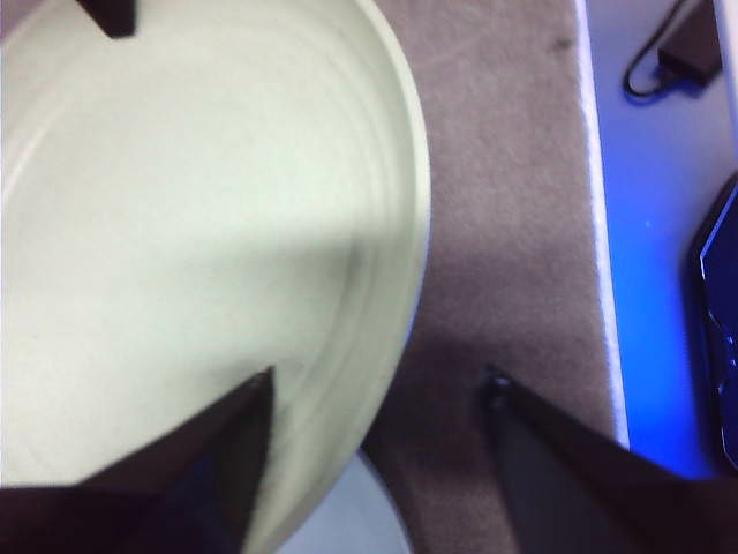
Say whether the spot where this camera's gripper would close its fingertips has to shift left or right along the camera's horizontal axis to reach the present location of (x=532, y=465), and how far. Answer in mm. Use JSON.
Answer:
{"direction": "right", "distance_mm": 29}

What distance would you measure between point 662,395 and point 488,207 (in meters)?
0.795

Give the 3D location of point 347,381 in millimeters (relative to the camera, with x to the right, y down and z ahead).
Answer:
(-8, 28, 142)

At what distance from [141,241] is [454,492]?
0.163 metres

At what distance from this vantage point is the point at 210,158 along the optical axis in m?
0.198

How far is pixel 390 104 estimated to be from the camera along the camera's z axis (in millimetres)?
146

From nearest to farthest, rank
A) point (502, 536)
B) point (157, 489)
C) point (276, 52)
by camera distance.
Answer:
1. point (157, 489)
2. point (276, 52)
3. point (502, 536)

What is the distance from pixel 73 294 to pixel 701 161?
0.976 meters

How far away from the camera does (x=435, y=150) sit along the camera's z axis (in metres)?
0.245

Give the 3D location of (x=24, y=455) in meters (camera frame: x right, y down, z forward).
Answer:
(-0.128, 0.064, 0.190)

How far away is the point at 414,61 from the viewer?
25.7 cm

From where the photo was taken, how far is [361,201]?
165 mm

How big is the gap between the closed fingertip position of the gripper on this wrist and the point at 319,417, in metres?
0.022

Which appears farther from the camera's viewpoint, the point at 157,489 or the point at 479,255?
the point at 479,255

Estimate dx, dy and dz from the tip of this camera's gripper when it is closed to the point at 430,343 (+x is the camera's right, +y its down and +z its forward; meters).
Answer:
(0.024, 0.003, 0.102)

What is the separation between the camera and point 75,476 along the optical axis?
18.2cm

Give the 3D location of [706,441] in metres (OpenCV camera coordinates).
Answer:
(0.520, 0.259, 0.832)

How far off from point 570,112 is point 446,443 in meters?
0.149

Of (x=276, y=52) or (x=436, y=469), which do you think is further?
(x=436, y=469)

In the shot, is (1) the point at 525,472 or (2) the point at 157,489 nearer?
(2) the point at 157,489

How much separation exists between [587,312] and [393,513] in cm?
11.7

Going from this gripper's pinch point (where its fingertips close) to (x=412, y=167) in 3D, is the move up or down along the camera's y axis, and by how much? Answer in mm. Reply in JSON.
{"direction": "up", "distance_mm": 56}

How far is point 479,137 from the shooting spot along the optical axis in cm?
23.6

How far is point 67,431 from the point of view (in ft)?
0.619

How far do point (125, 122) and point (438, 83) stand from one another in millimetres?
140

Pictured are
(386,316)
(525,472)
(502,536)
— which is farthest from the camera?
(502,536)

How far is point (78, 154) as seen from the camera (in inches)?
8.81
